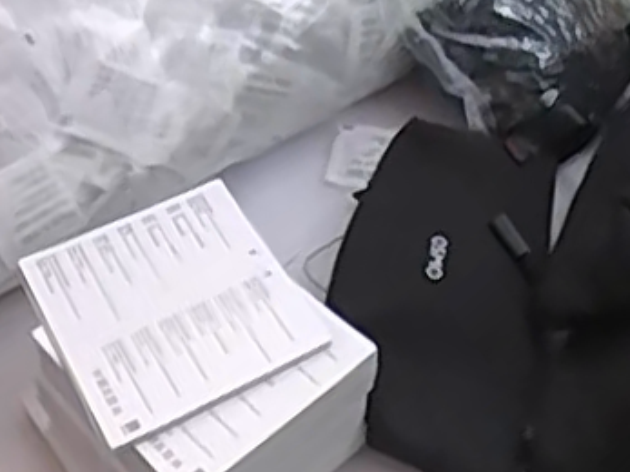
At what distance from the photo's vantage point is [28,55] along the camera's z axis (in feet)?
1.644

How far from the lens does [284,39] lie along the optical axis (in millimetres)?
536

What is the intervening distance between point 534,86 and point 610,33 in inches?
2.20

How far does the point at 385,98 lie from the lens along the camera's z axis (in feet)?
1.989

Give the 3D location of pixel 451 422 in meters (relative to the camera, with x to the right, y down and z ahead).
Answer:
(0.057, 0.077, 0.449)

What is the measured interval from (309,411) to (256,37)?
208mm

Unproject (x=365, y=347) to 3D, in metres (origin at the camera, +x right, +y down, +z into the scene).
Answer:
(0.019, 0.042, 0.407)

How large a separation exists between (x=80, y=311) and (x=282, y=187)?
0.147 m

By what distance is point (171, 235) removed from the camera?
0.456m

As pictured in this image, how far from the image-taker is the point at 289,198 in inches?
21.62

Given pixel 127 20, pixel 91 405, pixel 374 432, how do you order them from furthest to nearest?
pixel 127 20 → pixel 374 432 → pixel 91 405

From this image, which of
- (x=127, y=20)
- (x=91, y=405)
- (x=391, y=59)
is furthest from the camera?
(x=391, y=59)

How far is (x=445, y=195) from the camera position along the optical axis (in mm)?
504

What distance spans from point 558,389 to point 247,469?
5.41 inches

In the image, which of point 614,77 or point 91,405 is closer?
point 91,405

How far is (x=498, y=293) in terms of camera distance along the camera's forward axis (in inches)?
18.93

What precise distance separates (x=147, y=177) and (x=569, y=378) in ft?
0.693

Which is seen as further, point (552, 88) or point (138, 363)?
point (552, 88)

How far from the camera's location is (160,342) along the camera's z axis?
0.420 metres

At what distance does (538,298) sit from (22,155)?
236mm

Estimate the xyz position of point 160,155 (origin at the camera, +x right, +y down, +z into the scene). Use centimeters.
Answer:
(-7.2, -3.8, 50.7)

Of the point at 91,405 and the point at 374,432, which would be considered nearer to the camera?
the point at 91,405

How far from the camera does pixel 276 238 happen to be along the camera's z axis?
0.531 meters
